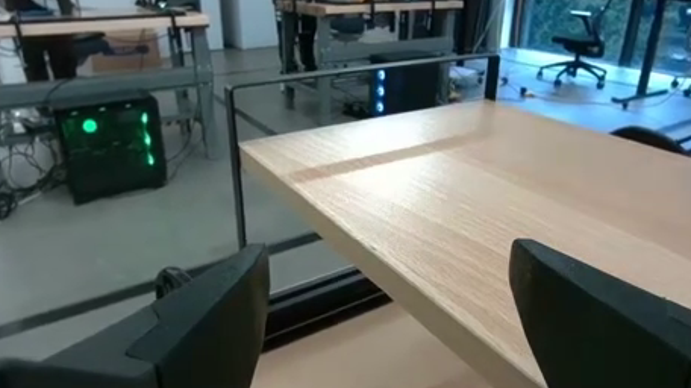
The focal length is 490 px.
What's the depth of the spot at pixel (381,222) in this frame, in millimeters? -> 198 millimeters.
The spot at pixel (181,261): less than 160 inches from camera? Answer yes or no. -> yes
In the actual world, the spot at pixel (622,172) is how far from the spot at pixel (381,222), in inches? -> 5.6 inches or so.
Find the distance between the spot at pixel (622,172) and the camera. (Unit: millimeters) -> Around 253 millimeters.
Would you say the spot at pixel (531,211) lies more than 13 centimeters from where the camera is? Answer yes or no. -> yes
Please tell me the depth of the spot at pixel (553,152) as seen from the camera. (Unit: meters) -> Approximately 0.278 meters.
